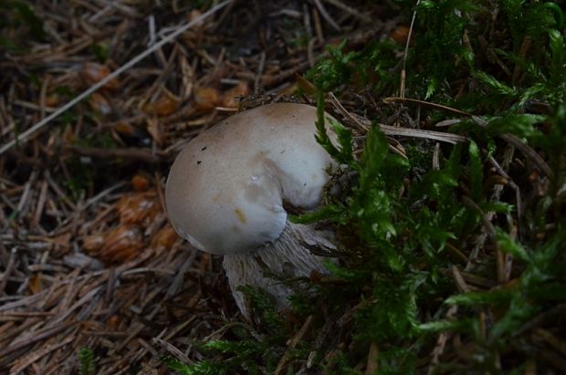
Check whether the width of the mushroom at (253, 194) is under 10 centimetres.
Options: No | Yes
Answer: Yes
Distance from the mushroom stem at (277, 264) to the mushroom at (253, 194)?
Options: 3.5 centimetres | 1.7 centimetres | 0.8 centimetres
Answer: 3.5 centimetres
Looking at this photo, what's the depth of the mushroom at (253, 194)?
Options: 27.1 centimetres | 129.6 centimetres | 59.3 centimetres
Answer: 27.1 centimetres
